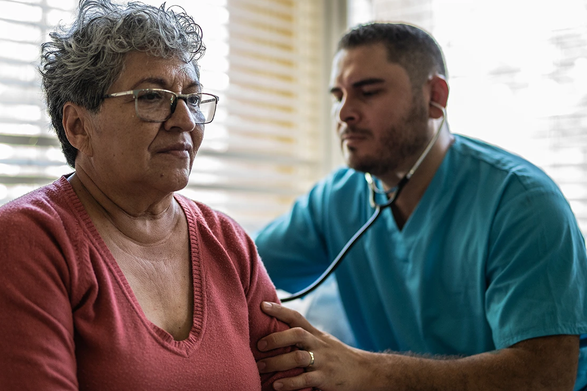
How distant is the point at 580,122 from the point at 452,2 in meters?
0.58

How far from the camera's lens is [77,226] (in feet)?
3.27

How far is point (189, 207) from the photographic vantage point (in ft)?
4.04

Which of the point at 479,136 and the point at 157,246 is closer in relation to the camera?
the point at 157,246

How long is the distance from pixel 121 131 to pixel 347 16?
69.0 inches

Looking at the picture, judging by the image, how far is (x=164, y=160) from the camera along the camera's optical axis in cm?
108

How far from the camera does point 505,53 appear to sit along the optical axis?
2.29 meters

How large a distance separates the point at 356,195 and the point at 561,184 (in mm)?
741

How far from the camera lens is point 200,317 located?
108 centimetres

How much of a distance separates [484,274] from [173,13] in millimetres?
815

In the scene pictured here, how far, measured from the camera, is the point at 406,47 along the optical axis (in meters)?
1.72

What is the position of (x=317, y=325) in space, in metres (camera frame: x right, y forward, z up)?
(0.06, 1.78, -0.31)

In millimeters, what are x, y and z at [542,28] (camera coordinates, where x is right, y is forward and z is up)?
(730, 2224, 495)

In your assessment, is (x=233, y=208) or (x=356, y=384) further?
(x=233, y=208)

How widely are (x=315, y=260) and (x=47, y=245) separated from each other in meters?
0.98

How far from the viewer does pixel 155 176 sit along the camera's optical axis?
42.3 inches

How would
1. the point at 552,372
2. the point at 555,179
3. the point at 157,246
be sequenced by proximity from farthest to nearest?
the point at 555,179 → the point at 552,372 → the point at 157,246

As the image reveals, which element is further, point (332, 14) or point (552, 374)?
point (332, 14)

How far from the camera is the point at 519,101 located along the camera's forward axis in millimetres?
2256

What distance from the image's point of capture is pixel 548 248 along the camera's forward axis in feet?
4.65

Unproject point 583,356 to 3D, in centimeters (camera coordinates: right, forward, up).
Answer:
(58, 154, -33)

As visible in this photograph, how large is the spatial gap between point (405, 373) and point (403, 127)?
57cm

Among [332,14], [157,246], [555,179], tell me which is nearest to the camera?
[157,246]
